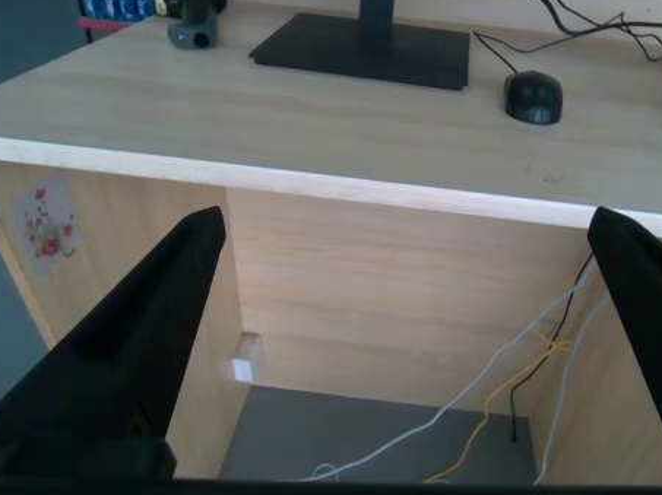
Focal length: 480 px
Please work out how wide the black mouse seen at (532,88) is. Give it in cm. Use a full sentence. The width across the black mouse seen at (532,88) works out to 4.9 cm.
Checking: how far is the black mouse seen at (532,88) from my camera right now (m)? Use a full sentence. From the lens, the black mouse seen at (532,88) is about 0.425 m away.
